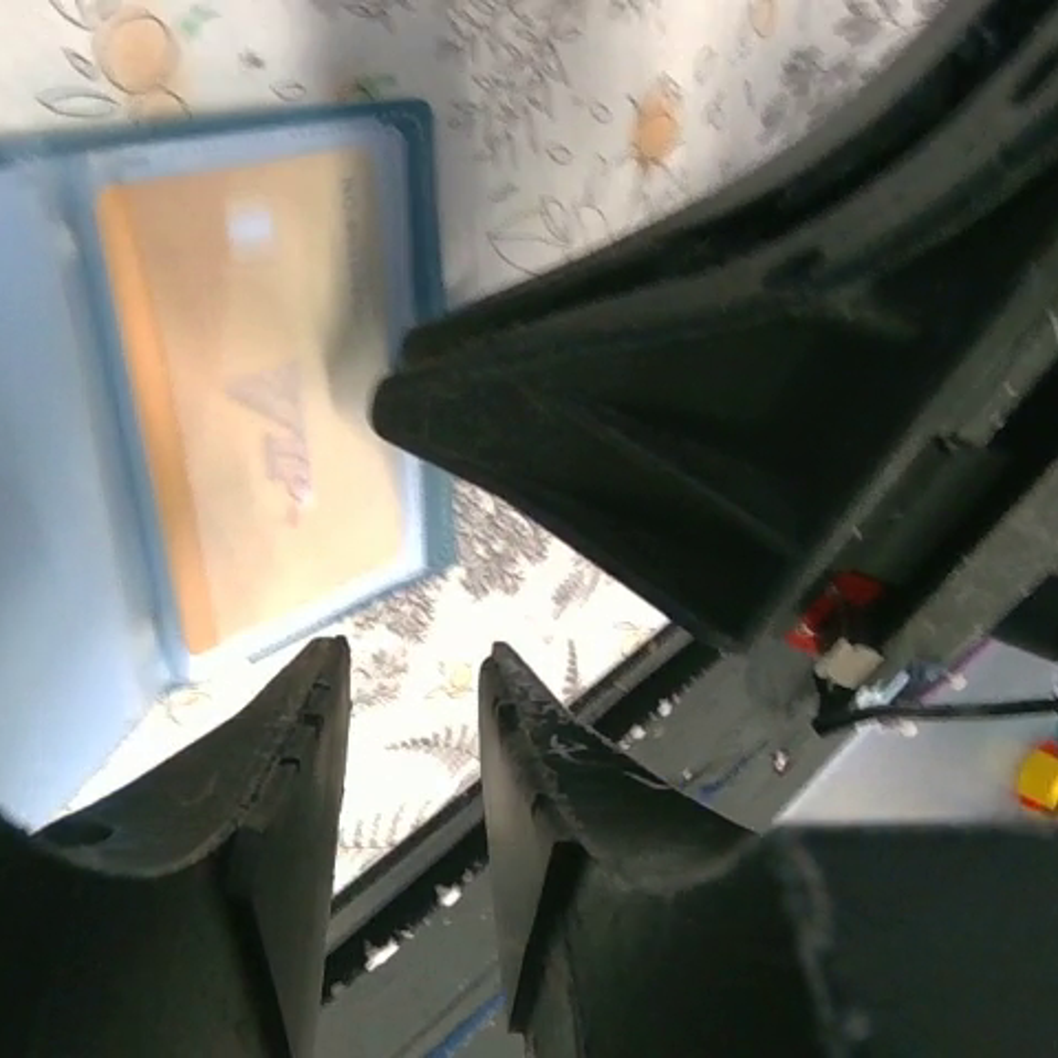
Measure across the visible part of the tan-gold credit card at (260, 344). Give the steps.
True span ~ 8.6 cm
Edges: (231, 168), (304, 608)
Apparent span = sqrt((304 - 231)**2 + (608 - 168)**2) = 446 px
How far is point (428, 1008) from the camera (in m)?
0.29
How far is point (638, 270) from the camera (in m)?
0.16
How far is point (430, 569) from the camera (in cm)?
22.5
